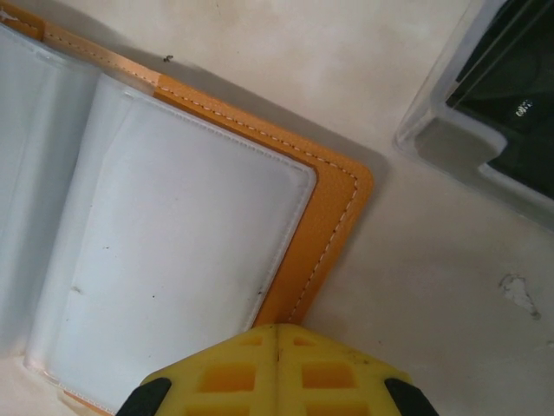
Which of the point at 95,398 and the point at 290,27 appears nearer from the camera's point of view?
the point at 290,27

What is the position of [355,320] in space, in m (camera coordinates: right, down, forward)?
(0.021, 0.030, 0.090)

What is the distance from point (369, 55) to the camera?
0.08 m

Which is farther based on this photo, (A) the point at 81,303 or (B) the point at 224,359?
(A) the point at 81,303

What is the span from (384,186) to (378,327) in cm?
3.7

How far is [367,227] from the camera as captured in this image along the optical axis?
0.281ft

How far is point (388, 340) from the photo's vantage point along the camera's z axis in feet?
0.29

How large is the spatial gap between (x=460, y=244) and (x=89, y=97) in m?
0.10

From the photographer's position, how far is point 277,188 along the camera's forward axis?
0.08 meters

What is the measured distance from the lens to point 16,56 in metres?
0.09

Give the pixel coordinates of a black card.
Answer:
[511,96]

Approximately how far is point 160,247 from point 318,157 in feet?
0.15

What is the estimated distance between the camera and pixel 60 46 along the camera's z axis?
9.4 cm

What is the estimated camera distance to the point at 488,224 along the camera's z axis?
79 mm

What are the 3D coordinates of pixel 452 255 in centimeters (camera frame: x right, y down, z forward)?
(4.2, 1.2, 8.2)

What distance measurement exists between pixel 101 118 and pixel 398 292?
88 millimetres

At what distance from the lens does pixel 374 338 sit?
0.09 meters
